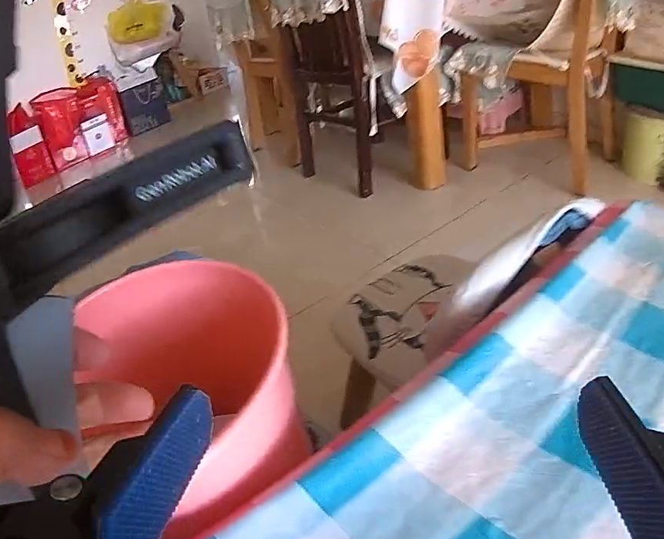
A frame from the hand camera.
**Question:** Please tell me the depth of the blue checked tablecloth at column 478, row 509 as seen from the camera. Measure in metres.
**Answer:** About 0.221 m.

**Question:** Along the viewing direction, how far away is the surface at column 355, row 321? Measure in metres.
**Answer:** About 0.654 m.

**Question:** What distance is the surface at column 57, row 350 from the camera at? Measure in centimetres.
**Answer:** About 12.2 cm.

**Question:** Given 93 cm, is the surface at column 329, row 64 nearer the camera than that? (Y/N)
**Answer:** N.

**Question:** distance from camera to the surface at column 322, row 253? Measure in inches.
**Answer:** About 51.7 in.

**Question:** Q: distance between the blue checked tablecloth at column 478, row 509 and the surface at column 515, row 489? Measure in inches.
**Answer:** About 1.0 in.

